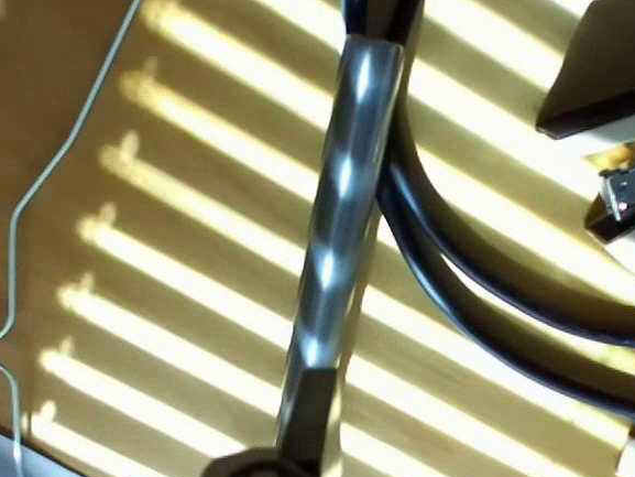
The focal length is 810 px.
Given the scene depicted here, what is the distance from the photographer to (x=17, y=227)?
33.1 cm

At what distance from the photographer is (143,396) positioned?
33.9cm

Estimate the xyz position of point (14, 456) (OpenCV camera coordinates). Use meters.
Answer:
(-0.123, 0.090, 0.343)

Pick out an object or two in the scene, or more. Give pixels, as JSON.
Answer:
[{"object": "black cable", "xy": [517, 359]}]

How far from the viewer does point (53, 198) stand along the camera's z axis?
0.328 meters

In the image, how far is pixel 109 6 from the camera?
314mm

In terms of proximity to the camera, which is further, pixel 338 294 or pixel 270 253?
pixel 270 253

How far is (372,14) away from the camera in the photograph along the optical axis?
306mm

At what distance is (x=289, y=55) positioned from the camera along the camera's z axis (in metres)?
0.312

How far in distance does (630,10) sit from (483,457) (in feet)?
0.618

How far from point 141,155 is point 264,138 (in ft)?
0.157

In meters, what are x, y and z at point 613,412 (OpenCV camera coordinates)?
(0.122, 0.072, 0.319)

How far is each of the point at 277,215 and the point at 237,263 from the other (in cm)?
2.6

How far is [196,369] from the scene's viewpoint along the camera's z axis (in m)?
0.336

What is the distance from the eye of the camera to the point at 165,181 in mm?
324

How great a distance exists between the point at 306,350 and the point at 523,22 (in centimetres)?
14.7

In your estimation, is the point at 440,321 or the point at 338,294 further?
the point at 440,321
